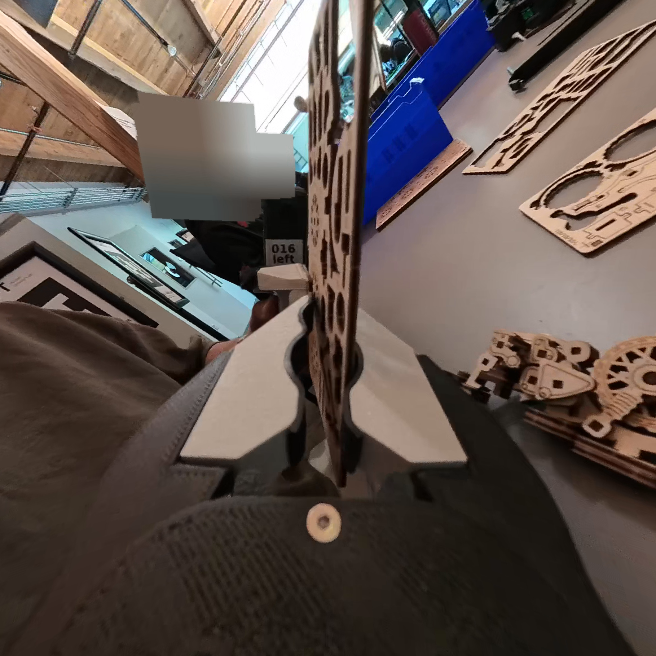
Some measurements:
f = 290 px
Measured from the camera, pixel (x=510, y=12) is 53 centimetres away.
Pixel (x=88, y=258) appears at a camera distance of 336 centimetres.
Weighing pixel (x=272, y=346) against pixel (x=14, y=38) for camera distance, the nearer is pixel (x=272, y=346).
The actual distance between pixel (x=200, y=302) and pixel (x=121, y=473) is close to 500 centimetres.
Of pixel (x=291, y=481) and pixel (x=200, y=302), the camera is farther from pixel (x=200, y=302).
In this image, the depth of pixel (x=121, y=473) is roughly 6 centimetres.
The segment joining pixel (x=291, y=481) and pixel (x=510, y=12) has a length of 85 centimetres.
